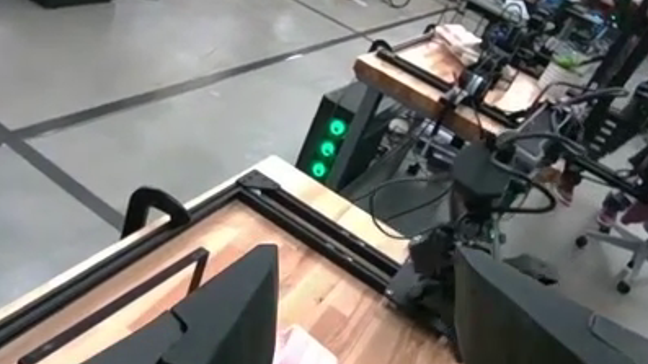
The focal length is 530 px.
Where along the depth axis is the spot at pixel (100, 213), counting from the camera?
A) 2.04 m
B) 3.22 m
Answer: A) 2.04 m
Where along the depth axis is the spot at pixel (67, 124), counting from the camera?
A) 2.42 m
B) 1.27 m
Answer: A) 2.42 m
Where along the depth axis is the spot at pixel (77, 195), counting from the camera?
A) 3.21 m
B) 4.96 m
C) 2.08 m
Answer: C) 2.08 m
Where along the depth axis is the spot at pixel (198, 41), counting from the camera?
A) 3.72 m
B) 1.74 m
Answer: A) 3.72 m
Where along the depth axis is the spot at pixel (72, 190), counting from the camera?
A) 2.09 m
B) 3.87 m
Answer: A) 2.09 m
